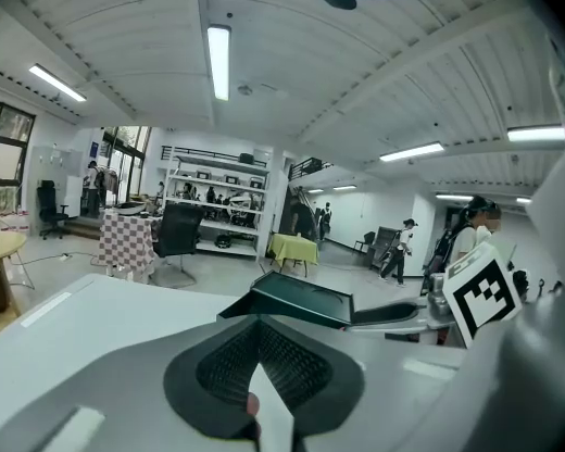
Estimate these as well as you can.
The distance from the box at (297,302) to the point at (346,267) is 4.54 metres.
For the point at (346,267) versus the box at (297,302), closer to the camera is the box at (297,302).
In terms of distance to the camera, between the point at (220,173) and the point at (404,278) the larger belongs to the point at (404,278).
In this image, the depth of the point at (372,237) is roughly 5.27 metres.
